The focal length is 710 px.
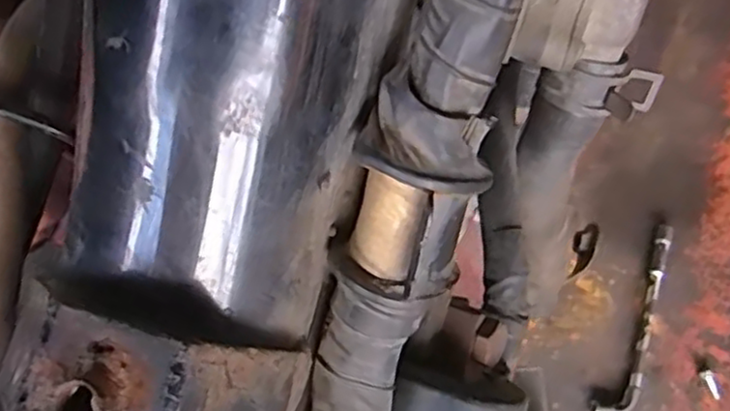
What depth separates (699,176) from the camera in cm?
61.6

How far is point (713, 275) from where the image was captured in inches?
23.58

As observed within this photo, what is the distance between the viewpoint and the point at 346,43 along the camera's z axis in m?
0.110

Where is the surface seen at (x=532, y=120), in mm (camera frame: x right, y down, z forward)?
(40, -20, 171)

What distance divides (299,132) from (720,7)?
66.6cm

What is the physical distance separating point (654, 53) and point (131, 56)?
622 millimetres

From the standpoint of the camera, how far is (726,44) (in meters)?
0.646

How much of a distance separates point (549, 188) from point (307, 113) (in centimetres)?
9.0

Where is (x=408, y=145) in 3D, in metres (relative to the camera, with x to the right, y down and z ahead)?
(0.007, -0.010, 0.114)

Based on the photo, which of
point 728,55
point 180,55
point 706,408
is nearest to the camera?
point 180,55

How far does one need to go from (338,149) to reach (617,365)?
1.741 ft

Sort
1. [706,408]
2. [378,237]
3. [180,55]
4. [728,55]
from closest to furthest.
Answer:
[180,55]
[378,237]
[706,408]
[728,55]

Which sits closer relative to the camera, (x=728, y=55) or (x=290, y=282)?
(x=290, y=282)

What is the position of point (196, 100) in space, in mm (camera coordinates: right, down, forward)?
(-24, -15, 104)

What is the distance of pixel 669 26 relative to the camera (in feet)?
2.117

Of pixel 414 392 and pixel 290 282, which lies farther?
pixel 414 392

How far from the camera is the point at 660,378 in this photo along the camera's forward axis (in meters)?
0.581

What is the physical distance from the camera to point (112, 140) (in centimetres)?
11.2

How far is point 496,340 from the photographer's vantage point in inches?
6.02

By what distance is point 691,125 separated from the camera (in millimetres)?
625

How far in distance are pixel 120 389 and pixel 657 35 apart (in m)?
0.642

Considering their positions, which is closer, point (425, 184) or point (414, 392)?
point (425, 184)

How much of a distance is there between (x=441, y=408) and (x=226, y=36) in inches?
3.33
